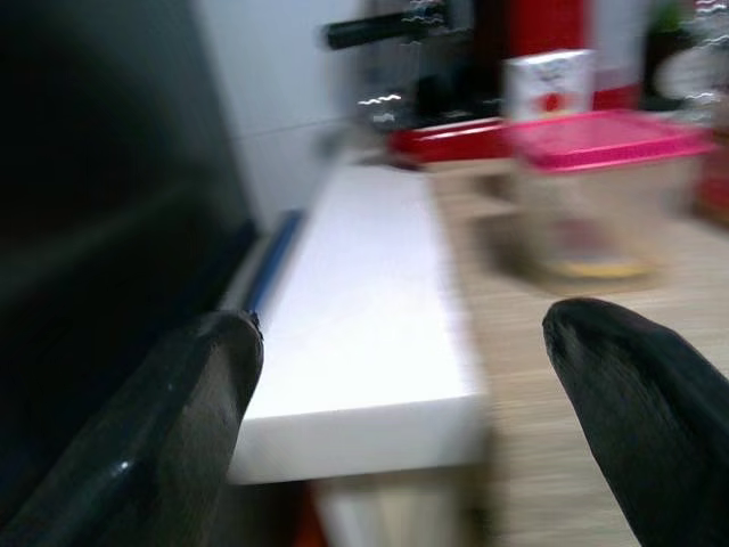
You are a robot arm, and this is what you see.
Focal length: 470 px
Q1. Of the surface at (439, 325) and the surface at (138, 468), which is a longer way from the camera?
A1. the surface at (439, 325)

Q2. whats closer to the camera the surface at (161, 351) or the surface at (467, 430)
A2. the surface at (161, 351)

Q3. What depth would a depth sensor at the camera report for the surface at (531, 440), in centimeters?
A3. 14 centimeters

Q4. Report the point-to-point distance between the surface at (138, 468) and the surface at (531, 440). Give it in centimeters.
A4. 12 centimeters

